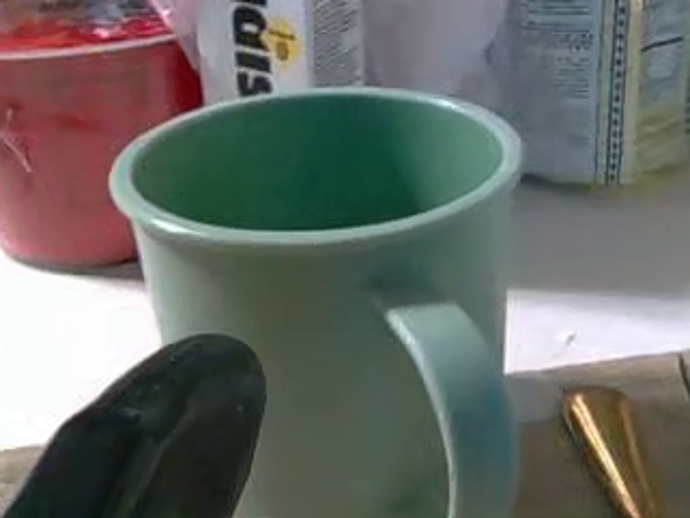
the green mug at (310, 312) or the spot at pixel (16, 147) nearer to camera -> the green mug at (310, 312)
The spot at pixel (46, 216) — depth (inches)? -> 12.3 in
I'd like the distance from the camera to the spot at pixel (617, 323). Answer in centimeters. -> 25.8 cm
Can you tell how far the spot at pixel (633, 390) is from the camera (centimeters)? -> 22.4 cm
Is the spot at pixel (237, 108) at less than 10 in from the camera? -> yes
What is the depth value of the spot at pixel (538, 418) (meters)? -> 0.219 m
